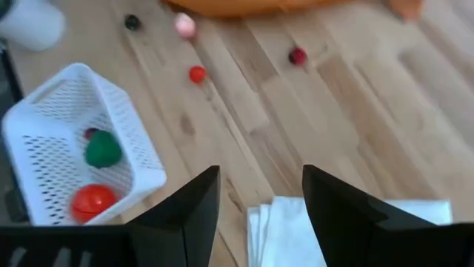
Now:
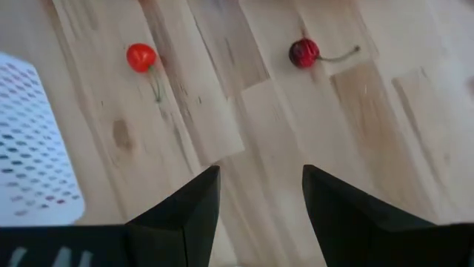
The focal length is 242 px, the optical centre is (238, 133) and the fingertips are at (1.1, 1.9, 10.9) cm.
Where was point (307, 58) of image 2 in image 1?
[300, 59]
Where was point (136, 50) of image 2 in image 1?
[194, 70]
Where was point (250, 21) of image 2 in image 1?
[262, 44]
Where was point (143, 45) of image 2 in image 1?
[198, 67]
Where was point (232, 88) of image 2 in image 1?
[256, 84]
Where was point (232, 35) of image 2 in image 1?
[251, 54]
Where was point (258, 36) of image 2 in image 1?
[267, 51]
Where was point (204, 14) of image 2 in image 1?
[232, 46]
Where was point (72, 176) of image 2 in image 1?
[155, 157]
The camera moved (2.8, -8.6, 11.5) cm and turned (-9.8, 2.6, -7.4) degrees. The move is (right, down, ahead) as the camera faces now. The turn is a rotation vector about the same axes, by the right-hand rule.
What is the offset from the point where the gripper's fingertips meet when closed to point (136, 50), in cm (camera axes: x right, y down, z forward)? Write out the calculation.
In image 1: (194, 70)
Lens distortion: small
With the camera's turn undone = (194, 70) rotated by (9.8, -2.6, 7.4) degrees = (191, 16)
Shift in x = 191 - 136 = 55 px
Pixels from centre = 191 - 238 = -47 px
Depth = (focal length × move right - pixels from centre × move ahead) / shift = (242 × 2.8 - (-47) × 11.5) / 55 = (677.6 - (-540.5)) / 55 = 1218.1 / 55 = 22.1 cm
Right of the camera ≈ -9.4 cm
Down from the camera ≈ -7.8 cm
Offset = (right, down, depth) - fingertips = (-9.4, -7.8, 22.1) - (1.1, 1.9, 10.9) = (-10.5, -9.7, 11.2) cm
If I closed now, would that point be between the fingertips? no
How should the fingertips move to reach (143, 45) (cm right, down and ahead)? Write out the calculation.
In image 1: (198, 67)
Lens distortion: small
With the camera's turn undone = (198, 67) rotated by (9.8, -2.6, 7.4) degrees = (196, 13)
Shift in x = 196 - 143 = 53 px
Pixels from centre = 196 - 238 = -42 px
Depth = (focal length × move right - pixels from centre × move ahead) / shift = (242 × 2.8 - (-42) × 11.5) / 53 = (677.6 - (-483)) / 53 = 1160.6 / 53 = 21.9 cm
Right of the camera ≈ -8.7 cm
Down from the camera ≈ -8.1 cm
Offset = (right, down, depth) - fingertips = (-8.7, -8.1, 21.9) - (1.1, 1.9, 10.9) = (-9.8, -10.0, 11.0) cm
If I closed now, would that point be between the fingertips? no
